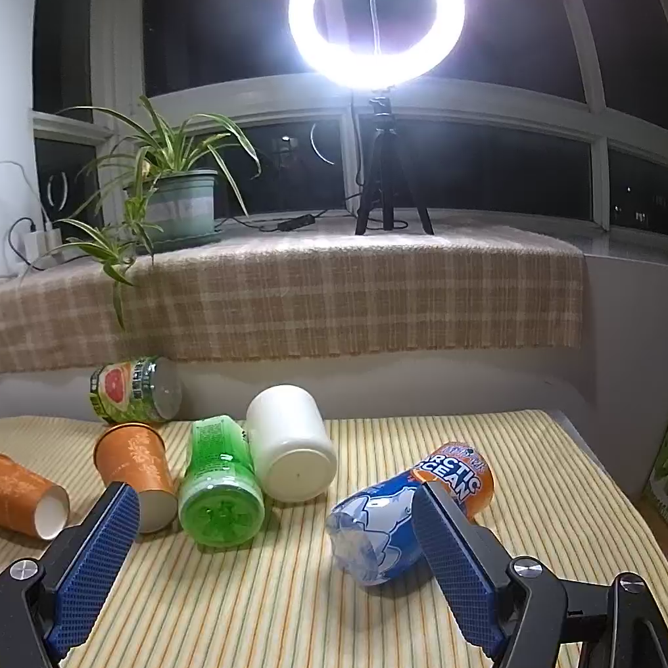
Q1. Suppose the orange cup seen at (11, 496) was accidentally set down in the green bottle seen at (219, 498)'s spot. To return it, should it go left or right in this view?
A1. left

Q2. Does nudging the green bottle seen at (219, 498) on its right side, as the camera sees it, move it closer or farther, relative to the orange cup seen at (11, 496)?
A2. closer

